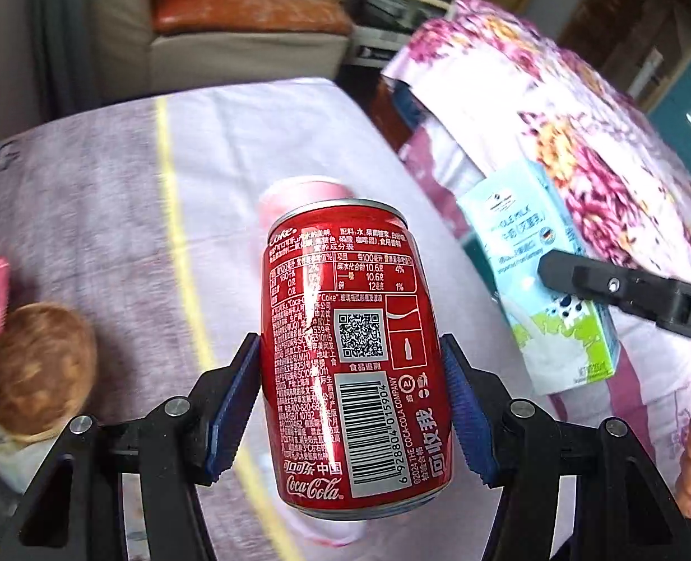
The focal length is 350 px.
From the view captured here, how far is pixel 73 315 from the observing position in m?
0.175

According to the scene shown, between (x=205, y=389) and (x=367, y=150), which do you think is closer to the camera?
(x=205, y=389)

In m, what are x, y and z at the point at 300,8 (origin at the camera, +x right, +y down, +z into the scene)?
(-0.143, -0.839, 0.820)

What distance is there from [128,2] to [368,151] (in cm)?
82.6

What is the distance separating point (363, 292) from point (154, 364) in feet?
0.585

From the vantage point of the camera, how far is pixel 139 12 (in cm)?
57.4

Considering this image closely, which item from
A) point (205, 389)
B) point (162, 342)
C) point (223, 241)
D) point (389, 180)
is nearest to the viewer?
point (205, 389)

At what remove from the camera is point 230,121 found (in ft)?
1.093

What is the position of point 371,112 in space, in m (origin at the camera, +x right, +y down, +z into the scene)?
(0.080, -0.519, 0.979)

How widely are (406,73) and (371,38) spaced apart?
754mm

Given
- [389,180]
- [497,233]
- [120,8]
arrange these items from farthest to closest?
[120,8], [389,180], [497,233]

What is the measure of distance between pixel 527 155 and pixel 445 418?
54.6 cm

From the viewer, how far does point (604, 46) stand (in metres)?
2.069

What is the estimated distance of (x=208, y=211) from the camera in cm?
27.1

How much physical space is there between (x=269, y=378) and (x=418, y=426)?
0.149ft

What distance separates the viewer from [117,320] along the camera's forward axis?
20.6 cm

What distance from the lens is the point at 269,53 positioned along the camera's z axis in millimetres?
872

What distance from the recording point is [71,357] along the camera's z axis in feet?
0.586

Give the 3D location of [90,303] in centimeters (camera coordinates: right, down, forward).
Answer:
(-18.8, 2.0, 20.4)

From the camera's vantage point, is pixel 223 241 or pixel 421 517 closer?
pixel 421 517

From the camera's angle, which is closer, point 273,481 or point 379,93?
point 273,481

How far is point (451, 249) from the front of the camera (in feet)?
1.082

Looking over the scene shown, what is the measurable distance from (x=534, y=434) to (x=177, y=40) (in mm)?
1080
